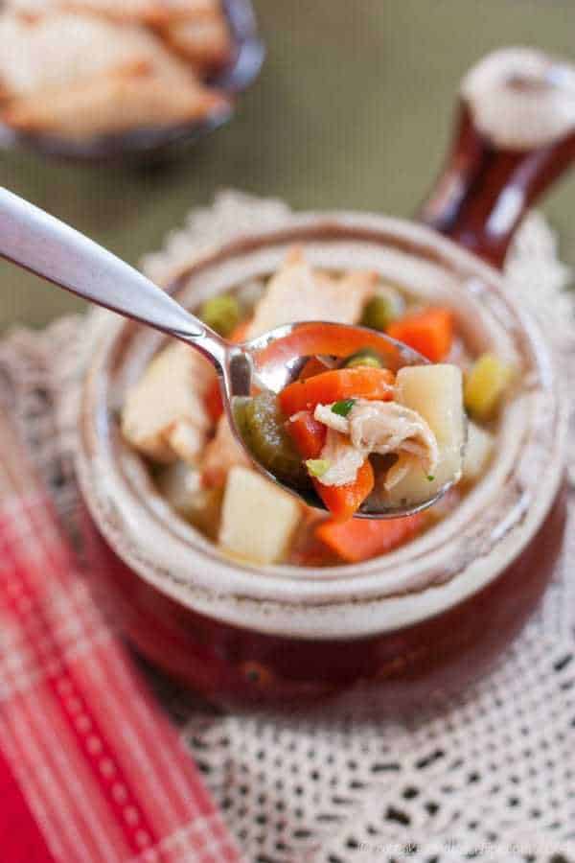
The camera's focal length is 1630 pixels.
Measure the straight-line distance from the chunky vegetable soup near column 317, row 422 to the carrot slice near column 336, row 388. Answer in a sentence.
The chunky vegetable soup near column 317, row 422 and the carrot slice near column 336, row 388 are 0.3 inches apart.
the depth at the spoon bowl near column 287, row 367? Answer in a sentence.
From where the picture was taken, the spoon bowl near column 287, row 367 is about 15.4 inches away.
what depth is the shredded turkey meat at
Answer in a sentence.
In camera coordinates, the shredded turkey meat has a depth of 14.3 inches.
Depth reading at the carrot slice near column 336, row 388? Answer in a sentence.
The distance from the camera to the carrot slice near column 336, row 388 is 14.7 inches.
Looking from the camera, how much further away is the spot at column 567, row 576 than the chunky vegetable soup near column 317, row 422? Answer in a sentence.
In this image, the spot at column 567, row 576 is behind the chunky vegetable soup near column 317, row 422 by roughly 3.6 inches.
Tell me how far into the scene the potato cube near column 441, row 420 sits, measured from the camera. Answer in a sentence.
The scene depth at the potato cube near column 441, row 420 is 14.9 inches.
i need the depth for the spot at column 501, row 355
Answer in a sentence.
The distance between the lens and the spot at column 501, row 355 is 16.8 inches.
